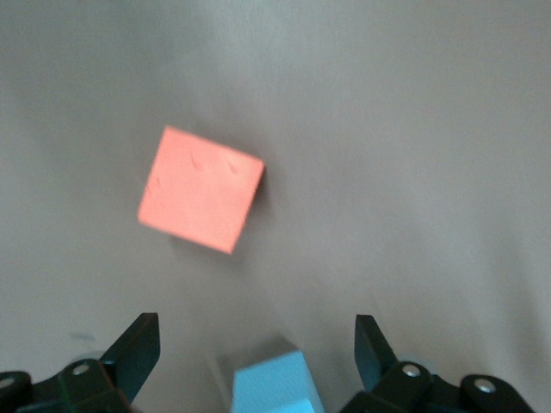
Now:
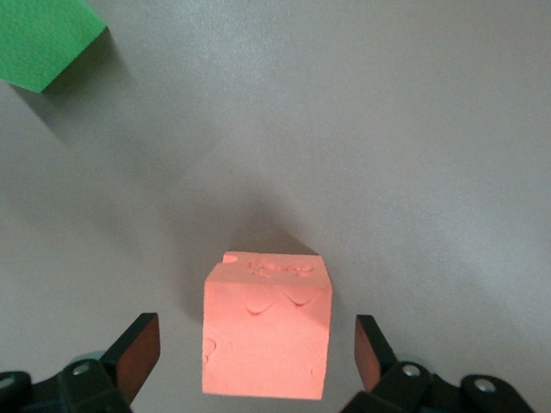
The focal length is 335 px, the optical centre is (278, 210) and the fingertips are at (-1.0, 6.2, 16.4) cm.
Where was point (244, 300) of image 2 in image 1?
[191, 149]
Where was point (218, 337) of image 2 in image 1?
[164, 175]
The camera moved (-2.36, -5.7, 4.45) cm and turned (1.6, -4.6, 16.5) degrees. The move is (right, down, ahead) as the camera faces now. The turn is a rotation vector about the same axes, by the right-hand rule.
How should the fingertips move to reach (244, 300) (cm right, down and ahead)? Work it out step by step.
Same point in image 1: (191, 149)
Lens distortion: small
Without the rotation = (191, 149) rotated by (-1.6, 4.6, -16.5) degrees = (207, 182)
Disparity in y = 182 - 300 = -118 px
Pixels from centre = 182 - 210 = -28 px
Depth = (focal length * move down - pixels from centre * move ahead) / disparity = (335 * (-5.7) - (-28) * 4.45) / (-118) = (-1909.5 - (-124.6)) / (-118) = -1784.9 / (-118) = 15.1 cm
Right of the camera = (x - centre x) * depth / focal length = (244 - 278) * 15.1 / 335 = -1.5 cm
Down from the camera = (y - centre y) * depth / focal length = (300 - 210) * 15.1 / 335 = 4.1 cm
From the fingertips = (right, down, depth) - fingertips = (-1.5, 4.1, 15.1) - (-1.0, 6.2, 16.4) = (-0.5, -2.1, -1.3) cm
Would closing now pinch that exact spot? no
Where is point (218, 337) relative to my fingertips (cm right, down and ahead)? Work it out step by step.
Same point in image 1: (164, 175)
Lens distortion: small
Without the rotation = (164, 175) rotated by (-1.6, 4.6, -16.5) degrees = (189, 214)
Disparity in y = 214 - 337 = -123 px
Pixels from centre = 214 - 210 = 4 px
Depth = (focal length * move down - pixels from centre * move ahead) / disparity = (335 * (-5.7) - 4 * 4.45) / (-123) = (-1909.5 - 17.8) / (-123) = -1927.3 / (-123) = 15.7 cm
Right of the camera = (x - centre x) * depth / focal length = (218 - 278) * 15.7 / 335 = -2.8 cm
Down from the camera = (y - centre y) * depth / focal length = (337 - 210) * 15.7 / 335 = 6.0 cm
From the fingertips = (right, down, depth) - fingertips = (-2.8, 6.0, 15.7) - (-1.0, 6.2, 16.4) = (-1.8, -0.2, -0.7) cm
Would closing now pinch that exact spot? yes
